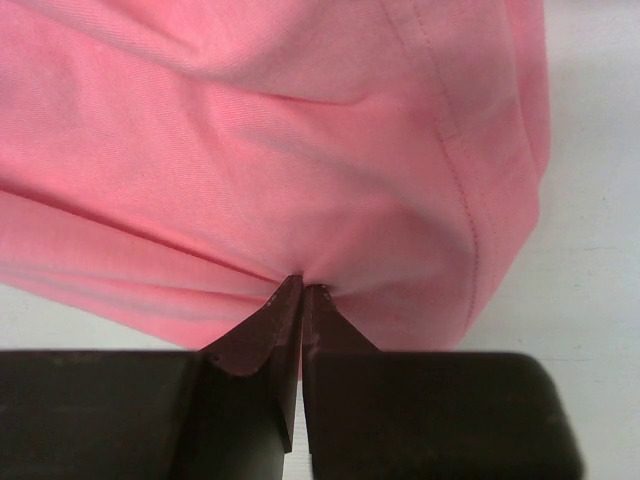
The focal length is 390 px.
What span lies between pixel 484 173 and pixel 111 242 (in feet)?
0.46

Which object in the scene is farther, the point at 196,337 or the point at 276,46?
the point at 196,337

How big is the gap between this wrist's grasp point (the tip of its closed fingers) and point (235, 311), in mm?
33

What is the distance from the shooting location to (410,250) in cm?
13.4

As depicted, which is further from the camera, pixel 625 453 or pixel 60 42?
pixel 625 453

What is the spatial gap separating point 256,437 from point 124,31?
12.0 cm

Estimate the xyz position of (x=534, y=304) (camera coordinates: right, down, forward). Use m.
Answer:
(0.079, 0.021, 0.143)

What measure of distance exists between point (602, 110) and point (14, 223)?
21.2 centimetres

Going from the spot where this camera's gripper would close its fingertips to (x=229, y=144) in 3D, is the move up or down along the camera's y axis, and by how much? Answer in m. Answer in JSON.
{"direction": "up", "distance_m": 0.050}

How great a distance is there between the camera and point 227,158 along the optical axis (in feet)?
0.43

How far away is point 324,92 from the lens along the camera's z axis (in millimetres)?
117

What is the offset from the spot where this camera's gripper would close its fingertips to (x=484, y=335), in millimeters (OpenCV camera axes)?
(70, 18, 3)

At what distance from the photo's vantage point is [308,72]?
4.48 inches

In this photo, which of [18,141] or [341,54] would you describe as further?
[18,141]

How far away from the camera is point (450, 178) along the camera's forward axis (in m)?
0.12

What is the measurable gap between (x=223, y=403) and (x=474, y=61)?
10.6cm

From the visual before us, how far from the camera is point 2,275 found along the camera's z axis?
0.17m

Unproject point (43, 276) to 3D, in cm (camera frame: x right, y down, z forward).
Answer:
(-11.9, 1.3, 16.7)

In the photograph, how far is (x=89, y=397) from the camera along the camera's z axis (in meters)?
0.03

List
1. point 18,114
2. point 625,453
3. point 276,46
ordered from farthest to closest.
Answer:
1. point 625,453
2. point 18,114
3. point 276,46

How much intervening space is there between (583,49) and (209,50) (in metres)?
0.10

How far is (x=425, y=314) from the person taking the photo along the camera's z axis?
148mm

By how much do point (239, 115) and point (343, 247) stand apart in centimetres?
5.6

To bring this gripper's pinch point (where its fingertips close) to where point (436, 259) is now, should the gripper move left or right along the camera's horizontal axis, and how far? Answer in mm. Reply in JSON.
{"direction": "right", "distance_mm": 46}

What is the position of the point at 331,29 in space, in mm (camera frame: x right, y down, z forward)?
(3, -60, 107)

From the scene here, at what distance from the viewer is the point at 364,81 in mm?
114

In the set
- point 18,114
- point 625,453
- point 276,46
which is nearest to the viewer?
point 276,46
